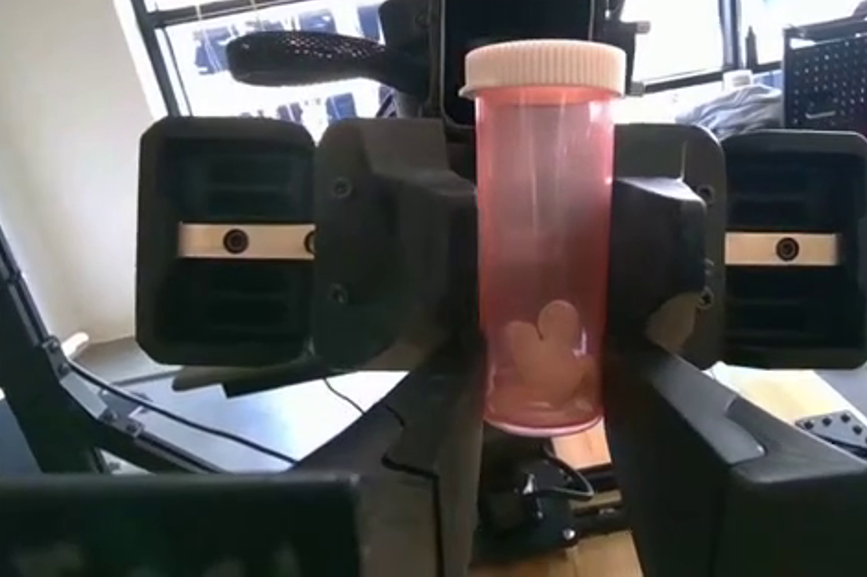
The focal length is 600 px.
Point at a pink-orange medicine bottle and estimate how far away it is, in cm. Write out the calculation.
Pixel: (545, 85)
Endpoints: (544, 41), (544, 435)
Size in pixels = 435 - 41 = 394 px
Real size ≈ 6.4 cm
Distance from the camera = focal length * real size / size in pixels = 600 * 6.4 / 394 = 9.7 cm
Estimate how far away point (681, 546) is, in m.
0.07
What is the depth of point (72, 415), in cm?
48.7
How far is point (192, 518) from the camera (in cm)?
3.5
